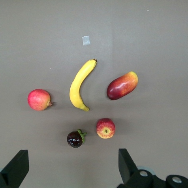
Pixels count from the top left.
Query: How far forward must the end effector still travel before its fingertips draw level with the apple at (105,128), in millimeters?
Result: 354 mm.
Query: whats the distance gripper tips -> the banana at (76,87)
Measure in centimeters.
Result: 37.6 cm.
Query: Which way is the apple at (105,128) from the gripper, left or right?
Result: Right.
